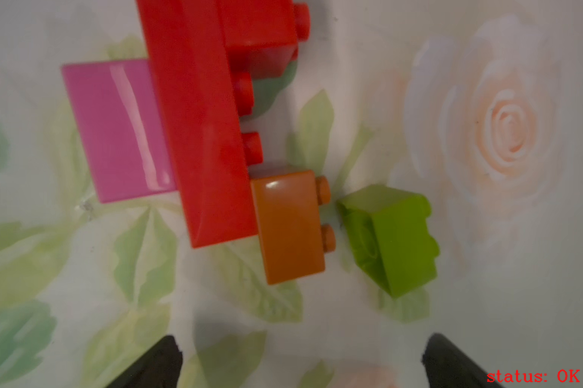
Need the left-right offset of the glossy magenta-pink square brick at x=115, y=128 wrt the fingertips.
Left by 5.2 cm
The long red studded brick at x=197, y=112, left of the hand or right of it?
Left
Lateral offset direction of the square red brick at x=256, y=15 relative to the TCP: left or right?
Left
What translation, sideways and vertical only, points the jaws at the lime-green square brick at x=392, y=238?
Right by 3.1 cm, up by 3.7 cm
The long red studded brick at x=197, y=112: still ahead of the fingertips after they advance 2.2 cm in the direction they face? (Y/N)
N
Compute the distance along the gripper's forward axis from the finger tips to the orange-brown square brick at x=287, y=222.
0.5 cm
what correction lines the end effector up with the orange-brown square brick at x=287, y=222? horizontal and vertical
Left by 0.5 cm, up by 4.7 cm
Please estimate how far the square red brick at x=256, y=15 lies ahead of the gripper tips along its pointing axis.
2.3 cm
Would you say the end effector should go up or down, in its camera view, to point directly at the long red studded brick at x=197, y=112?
Up
